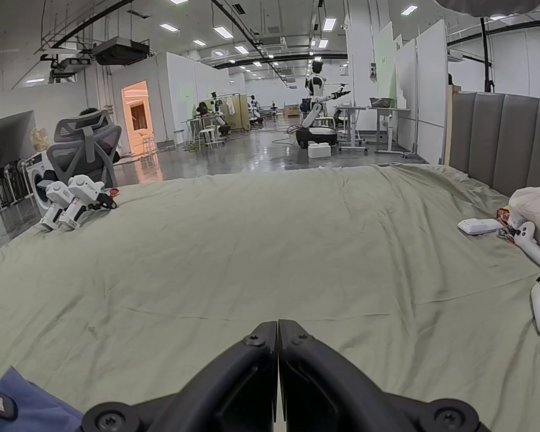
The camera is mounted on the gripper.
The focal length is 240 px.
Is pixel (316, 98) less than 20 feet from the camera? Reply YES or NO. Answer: YES.
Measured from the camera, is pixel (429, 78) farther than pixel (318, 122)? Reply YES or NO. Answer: NO.
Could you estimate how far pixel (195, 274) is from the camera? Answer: Approximately 1.3 feet.
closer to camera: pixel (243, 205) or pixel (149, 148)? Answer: Pixel (243, 205) sits closer.
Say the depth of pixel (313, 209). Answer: 2.0 feet, roughly.
